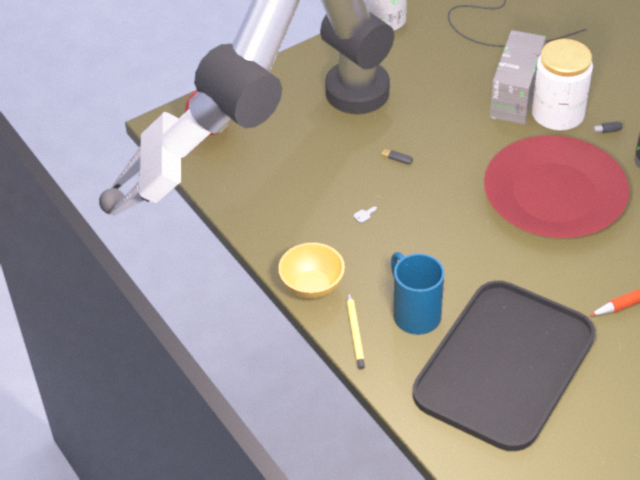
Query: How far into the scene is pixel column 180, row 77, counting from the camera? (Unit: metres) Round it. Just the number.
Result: 3.4
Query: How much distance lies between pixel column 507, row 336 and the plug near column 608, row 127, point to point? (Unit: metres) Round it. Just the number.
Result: 0.5
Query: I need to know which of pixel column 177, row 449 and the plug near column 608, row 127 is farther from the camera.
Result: plug near column 608, row 127
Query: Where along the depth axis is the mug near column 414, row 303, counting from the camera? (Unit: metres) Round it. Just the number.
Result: 1.9
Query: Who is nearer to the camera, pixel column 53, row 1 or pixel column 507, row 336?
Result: pixel column 507, row 336
